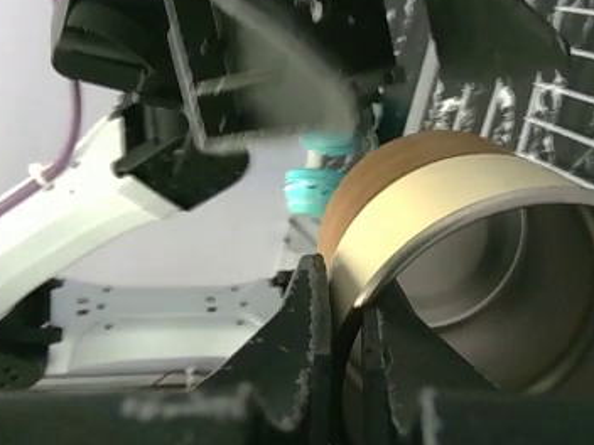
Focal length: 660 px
pixel [29, 93] depth (from camera) (metres) = 0.77
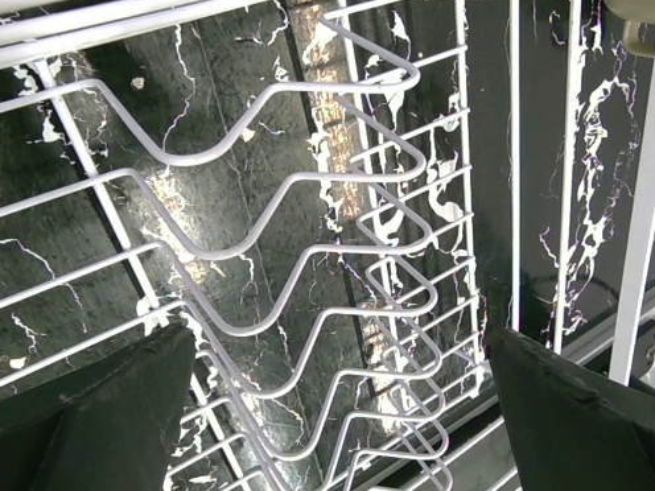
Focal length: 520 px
pixel [347, 327] depth (from camera) (metres) = 0.30
